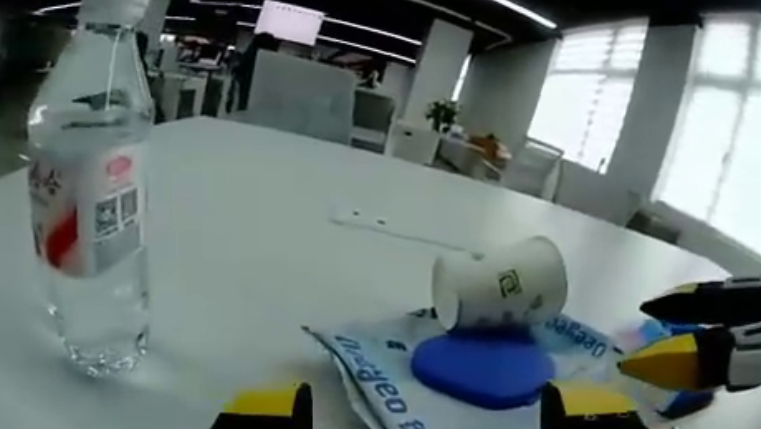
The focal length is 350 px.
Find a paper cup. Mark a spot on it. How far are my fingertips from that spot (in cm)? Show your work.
Where the fingertips would meet: at (427, 360), depth ≈ 12.4 cm
Paper cup: at (513, 284), depth ≈ 23.1 cm
Ahead = object depth - fingertip depth = 23.1 - 12.4 = 10.7 cm
Right of the fingertips ≈ 5.6 cm
Down from the fingertips ≈ -1.0 cm
Straight-line distance = sqrt(ahead^2 + right^2 + down^2) = sqrt(10.7^2 + 5.6^2 + (-1.0)^2) = 12.1 cm
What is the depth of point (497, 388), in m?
0.181
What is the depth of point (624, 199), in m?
1.839
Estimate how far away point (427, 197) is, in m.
0.637
